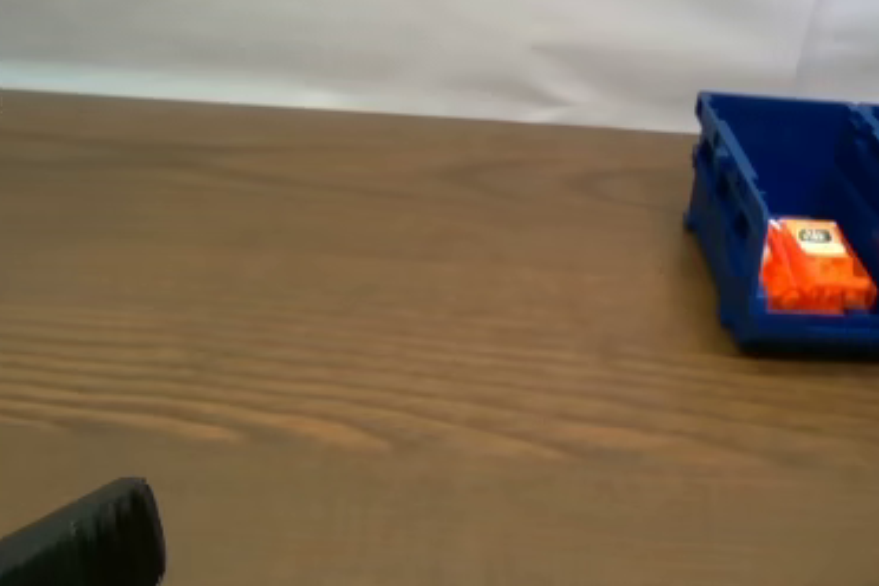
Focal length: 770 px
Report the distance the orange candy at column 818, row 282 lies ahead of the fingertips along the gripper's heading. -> The orange candy at column 818, row 282: 10.5 inches.
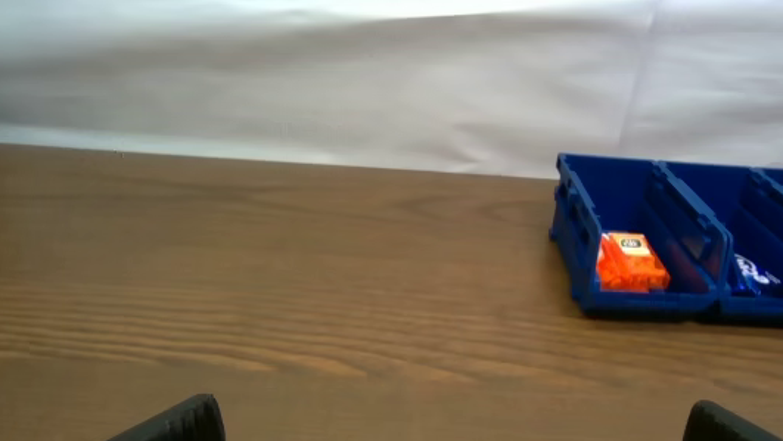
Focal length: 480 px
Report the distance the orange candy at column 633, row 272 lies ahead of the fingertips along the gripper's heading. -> The orange candy at column 633, row 272: 10.5 inches.
